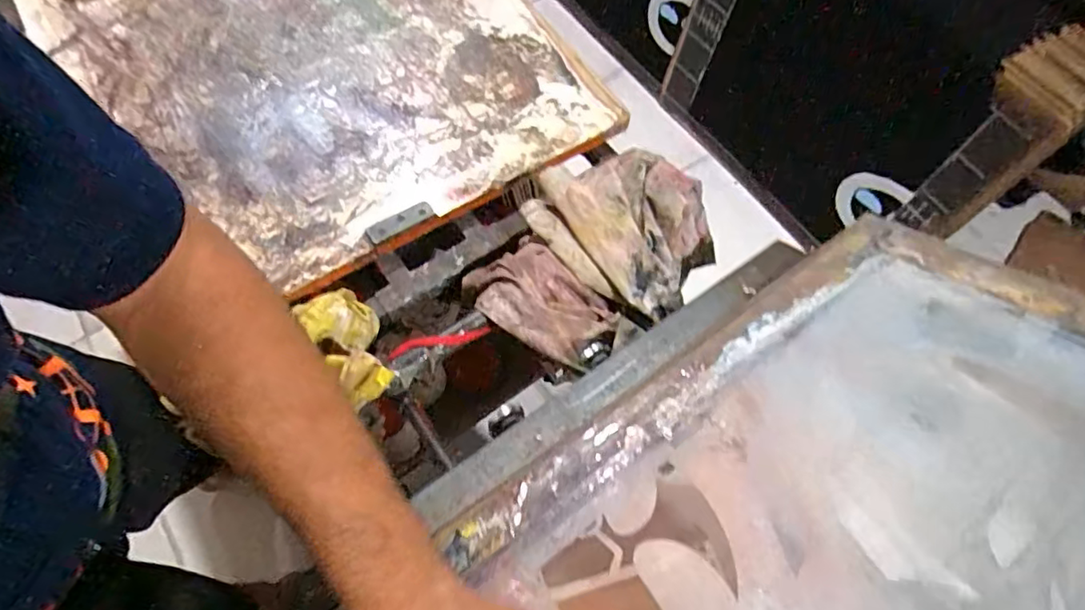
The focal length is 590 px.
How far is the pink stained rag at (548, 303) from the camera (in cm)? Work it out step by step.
Edges: (463, 277), (584, 370)
Physical size ≈ 15.6 cm
Size in the image = √((584 - 463)² + (370 - 277)²) = 153 px
Depth = focal length · physical size / size in the image = 590 · 15.6 / 153 = 60.2 cm
